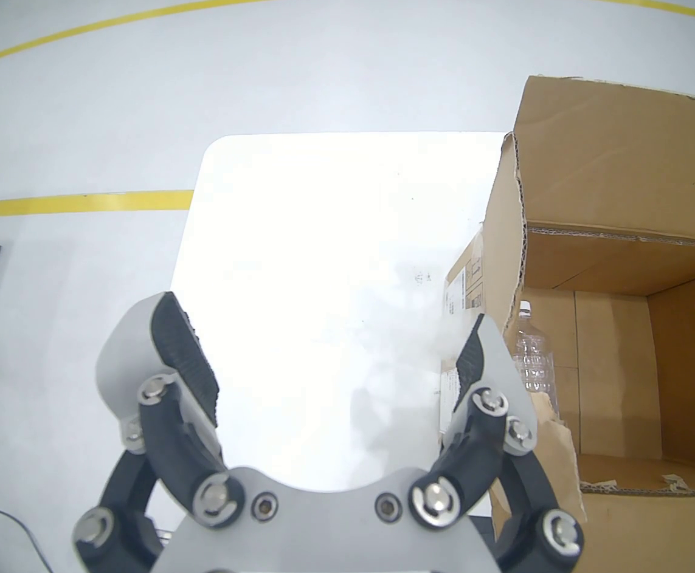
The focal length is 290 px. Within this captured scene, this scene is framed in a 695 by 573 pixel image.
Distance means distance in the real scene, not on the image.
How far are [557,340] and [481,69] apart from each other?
60.34 inches

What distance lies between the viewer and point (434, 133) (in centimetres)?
53.4

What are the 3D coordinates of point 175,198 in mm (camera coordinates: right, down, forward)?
(-768, -396, 1255)

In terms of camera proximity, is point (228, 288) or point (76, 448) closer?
point (228, 288)

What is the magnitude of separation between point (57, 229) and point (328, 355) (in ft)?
5.28

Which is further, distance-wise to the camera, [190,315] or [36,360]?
[36,360]

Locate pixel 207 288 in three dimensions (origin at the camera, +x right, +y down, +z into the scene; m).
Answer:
(-0.230, 0.003, 0.461)

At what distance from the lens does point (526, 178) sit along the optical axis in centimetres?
27.5

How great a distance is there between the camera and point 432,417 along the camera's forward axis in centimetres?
38.7

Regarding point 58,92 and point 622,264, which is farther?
point 58,92

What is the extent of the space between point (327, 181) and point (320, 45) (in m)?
1.46

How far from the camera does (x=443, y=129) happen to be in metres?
1.31

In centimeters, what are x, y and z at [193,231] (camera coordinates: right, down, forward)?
(-27.0, -9.8, 49.7)

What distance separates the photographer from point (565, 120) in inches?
9.69

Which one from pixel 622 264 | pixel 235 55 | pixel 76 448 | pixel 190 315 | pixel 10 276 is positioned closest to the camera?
pixel 622 264

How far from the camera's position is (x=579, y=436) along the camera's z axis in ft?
1.20

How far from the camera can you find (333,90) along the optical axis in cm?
140.4

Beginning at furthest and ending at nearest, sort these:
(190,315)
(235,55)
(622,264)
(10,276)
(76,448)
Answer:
(235,55) → (10,276) → (76,448) → (190,315) → (622,264)

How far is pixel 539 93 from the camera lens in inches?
9.41

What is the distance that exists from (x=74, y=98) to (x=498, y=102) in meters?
2.28

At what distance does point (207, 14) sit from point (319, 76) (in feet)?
3.10

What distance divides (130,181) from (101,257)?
15.41 inches

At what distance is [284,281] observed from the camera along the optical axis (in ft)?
1.51
